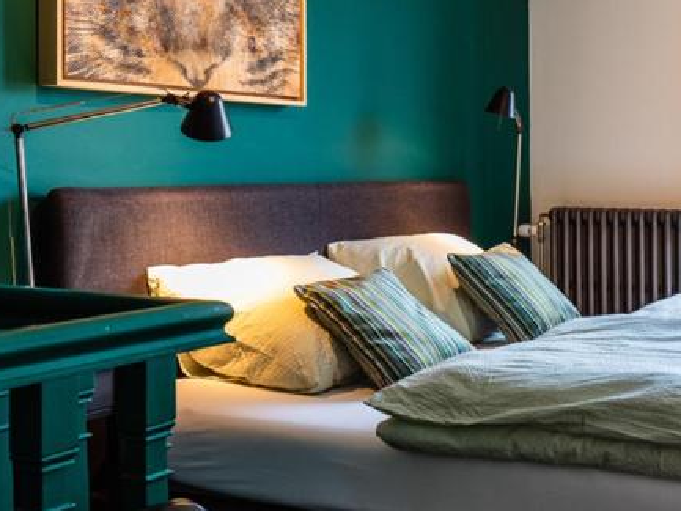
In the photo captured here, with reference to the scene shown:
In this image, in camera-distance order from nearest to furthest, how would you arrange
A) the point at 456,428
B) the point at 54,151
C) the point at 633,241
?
the point at 456,428 < the point at 54,151 < the point at 633,241

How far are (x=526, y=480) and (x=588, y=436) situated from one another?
161 mm

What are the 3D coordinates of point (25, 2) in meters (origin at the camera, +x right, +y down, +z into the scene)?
(-0.74, -0.60, 3.08)

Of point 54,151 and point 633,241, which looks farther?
point 633,241

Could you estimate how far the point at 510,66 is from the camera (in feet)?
17.6

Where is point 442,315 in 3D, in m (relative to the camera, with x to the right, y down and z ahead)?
(0.30, 0.18, 3.77)

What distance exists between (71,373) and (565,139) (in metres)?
4.21

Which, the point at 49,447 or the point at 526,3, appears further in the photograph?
the point at 526,3

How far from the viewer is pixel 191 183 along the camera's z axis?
362 centimetres

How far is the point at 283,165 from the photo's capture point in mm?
4015

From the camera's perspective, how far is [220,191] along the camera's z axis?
3608 mm

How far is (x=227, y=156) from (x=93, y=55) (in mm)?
672

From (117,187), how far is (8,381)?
1.92 meters

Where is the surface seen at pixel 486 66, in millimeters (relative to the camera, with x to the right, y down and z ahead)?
(598, -770, 5191)

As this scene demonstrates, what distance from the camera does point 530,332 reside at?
145 inches

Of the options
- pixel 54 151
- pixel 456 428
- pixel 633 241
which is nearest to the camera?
pixel 456 428

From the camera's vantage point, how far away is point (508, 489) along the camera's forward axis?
98.6 inches

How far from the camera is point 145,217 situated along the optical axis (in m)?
3.31

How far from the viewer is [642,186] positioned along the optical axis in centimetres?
529

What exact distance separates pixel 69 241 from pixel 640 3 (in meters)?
3.05

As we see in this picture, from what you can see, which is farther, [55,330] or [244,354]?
[244,354]

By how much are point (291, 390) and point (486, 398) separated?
0.69 meters

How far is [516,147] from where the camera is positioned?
5473 millimetres
